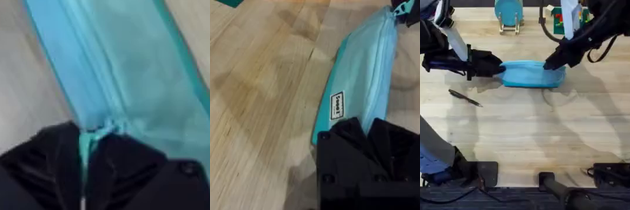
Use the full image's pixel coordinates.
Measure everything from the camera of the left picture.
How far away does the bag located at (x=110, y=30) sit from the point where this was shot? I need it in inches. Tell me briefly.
Looking through the camera, the bag located at (x=110, y=30) is about 9.0 inches away.

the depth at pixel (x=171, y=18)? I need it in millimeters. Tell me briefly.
From the lens, pixel (x=171, y=18) is about 290 millimeters away.

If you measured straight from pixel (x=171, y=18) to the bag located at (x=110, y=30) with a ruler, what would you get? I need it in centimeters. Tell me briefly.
As the crow flies, pixel (x=171, y=18) to the bag located at (x=110, y=30) is 7.7 centimeters.

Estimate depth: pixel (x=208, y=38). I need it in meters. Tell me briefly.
The depth of pixel (x=208, y=38) is 0.291 meters.

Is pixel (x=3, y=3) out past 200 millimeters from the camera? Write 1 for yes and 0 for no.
1

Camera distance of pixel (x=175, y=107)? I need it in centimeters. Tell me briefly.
The z-distance from the camera to pixel (x=175, y=107) is 23.4 centimeters.

